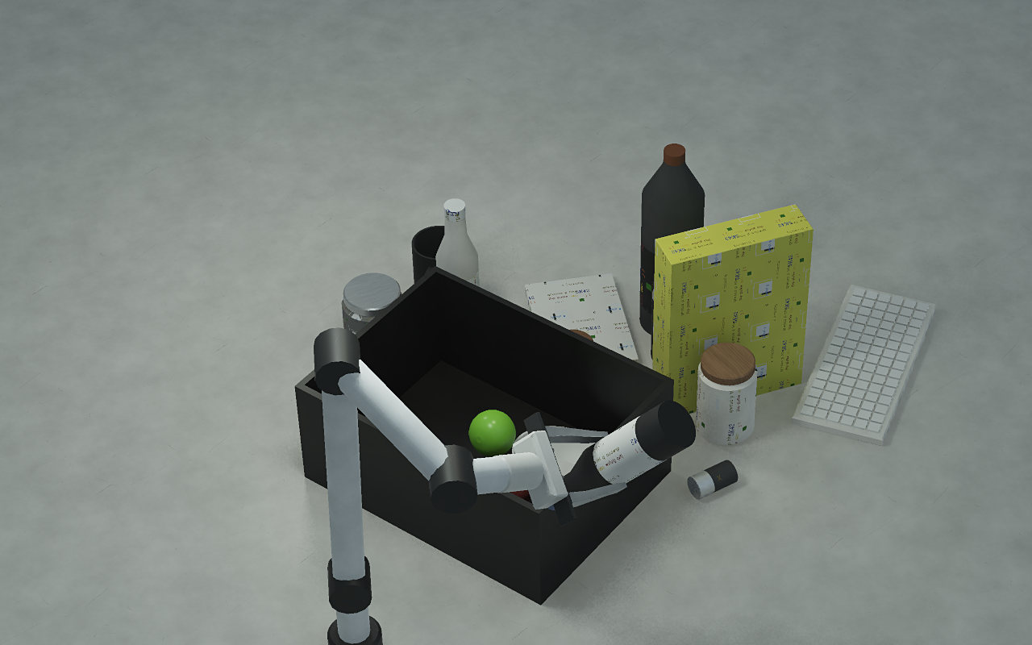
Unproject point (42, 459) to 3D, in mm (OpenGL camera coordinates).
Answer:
(-653, -190, -3378)

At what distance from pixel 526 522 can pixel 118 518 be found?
58.8 centimetres

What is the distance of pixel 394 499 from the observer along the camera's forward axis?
10.610 feet

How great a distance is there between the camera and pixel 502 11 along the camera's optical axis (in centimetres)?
416.4

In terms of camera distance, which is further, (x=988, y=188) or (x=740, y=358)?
(x=988, y=188)

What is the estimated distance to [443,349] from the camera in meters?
3.489

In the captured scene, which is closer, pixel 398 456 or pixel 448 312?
pixel 398 456

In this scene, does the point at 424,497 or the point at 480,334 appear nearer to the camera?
the point at 424,497

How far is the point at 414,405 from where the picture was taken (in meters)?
3.439

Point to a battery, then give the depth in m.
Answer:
(712, 479), 3.282 m

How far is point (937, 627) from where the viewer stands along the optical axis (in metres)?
3.118

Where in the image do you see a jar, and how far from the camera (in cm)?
[726, 393], 330.0 cm

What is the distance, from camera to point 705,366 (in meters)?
3.304

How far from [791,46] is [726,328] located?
0.888m

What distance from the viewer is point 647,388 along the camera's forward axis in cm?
325.4

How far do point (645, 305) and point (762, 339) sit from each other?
0.709 feet

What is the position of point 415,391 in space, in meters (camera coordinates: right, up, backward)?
(-0.142, -0.097, -3.461)

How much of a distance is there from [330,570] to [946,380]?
0.971 meters

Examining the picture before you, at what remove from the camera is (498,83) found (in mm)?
4011
